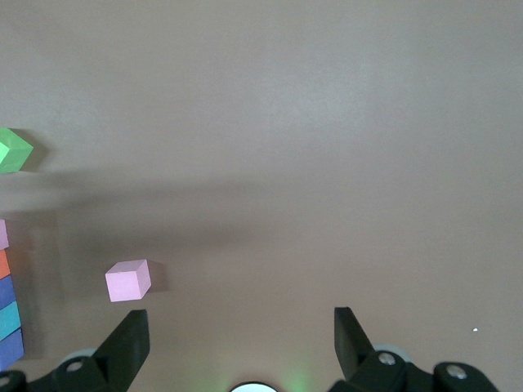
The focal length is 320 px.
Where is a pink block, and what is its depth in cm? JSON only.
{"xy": [127, 279], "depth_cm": 59.8}
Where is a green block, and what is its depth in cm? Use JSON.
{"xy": [15, 150], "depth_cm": 56.5}
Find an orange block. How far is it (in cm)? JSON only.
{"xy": [4, 267], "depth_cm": 65.1}
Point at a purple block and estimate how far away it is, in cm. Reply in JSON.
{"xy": [4, 242], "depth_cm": 64.6}
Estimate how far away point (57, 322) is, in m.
0.691
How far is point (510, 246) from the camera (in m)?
0.645
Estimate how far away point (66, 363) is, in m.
0.102
